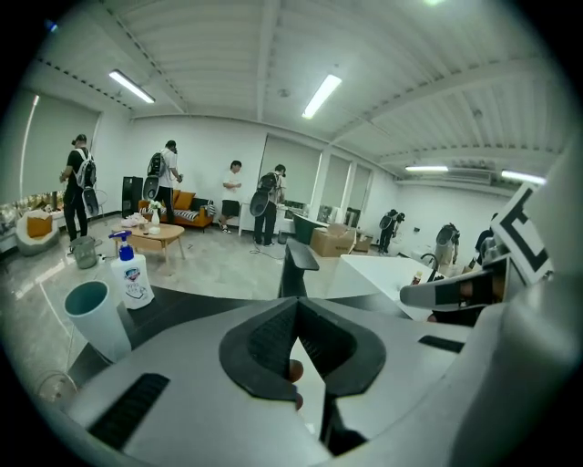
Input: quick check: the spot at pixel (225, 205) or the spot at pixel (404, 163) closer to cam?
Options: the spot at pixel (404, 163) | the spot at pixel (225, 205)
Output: the spot at pixel (225, 205)
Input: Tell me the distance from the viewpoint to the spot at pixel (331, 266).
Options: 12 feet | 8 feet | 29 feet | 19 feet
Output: 8 feet
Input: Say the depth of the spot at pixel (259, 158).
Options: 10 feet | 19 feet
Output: 10 feet
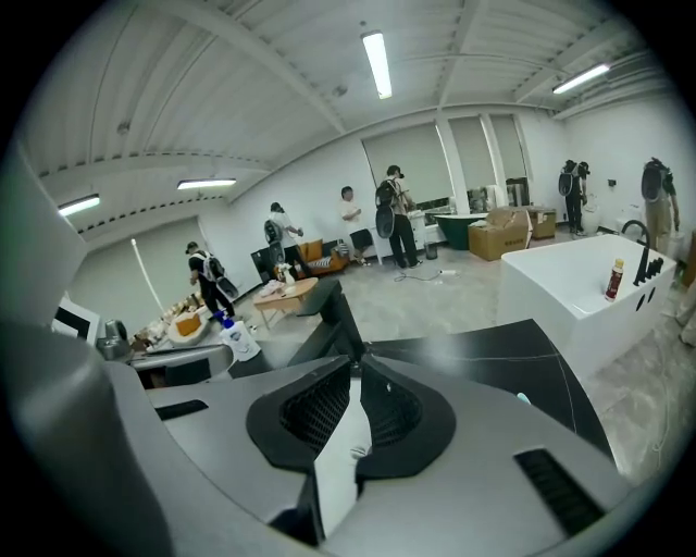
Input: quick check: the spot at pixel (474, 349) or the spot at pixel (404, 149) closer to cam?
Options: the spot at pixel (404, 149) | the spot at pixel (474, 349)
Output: the spot at pixel (474, 349)
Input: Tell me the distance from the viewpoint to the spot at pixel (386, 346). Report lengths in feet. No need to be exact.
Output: 1 foot
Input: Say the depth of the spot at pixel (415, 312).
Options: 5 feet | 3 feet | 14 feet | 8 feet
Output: 5 feet
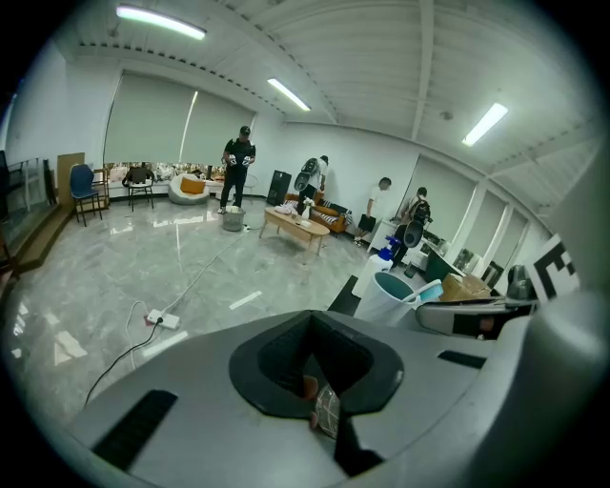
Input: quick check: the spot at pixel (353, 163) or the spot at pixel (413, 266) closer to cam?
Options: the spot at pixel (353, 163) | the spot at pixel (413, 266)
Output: the spot at pixel (413, 266)
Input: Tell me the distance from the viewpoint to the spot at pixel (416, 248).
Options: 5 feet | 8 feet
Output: 8 feet
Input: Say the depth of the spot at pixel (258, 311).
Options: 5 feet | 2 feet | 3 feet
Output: 3 feet
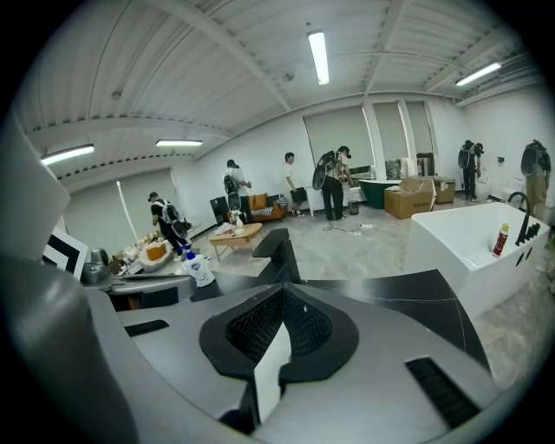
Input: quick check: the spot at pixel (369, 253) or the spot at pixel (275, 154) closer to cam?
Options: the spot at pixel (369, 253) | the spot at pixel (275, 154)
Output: the spot at pixel (369, 253)
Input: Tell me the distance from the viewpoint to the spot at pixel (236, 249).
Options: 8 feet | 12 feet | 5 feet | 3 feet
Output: 8 feet
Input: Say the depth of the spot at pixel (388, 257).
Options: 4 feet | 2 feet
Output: 4 feet
